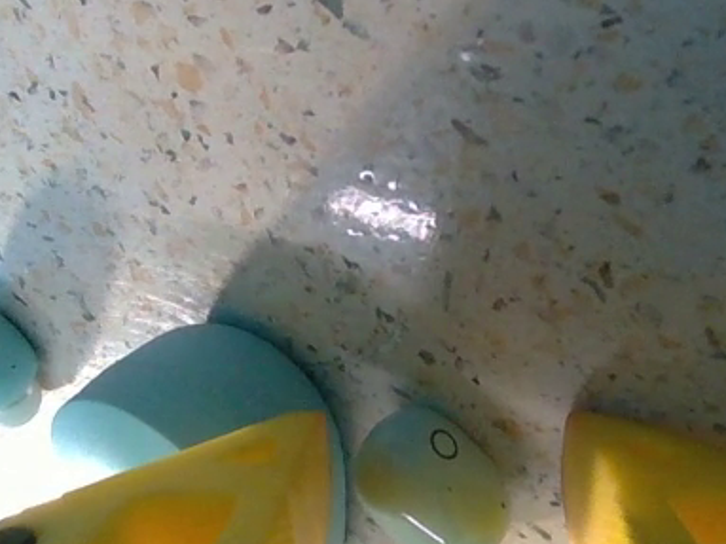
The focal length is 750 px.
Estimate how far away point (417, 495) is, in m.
0.094
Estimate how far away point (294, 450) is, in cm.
7.9
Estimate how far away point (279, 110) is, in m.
0.092
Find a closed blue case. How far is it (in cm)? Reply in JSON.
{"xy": [177, 404], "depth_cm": 9.7}
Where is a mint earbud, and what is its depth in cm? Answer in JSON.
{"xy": [429, 493], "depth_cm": 9.4}
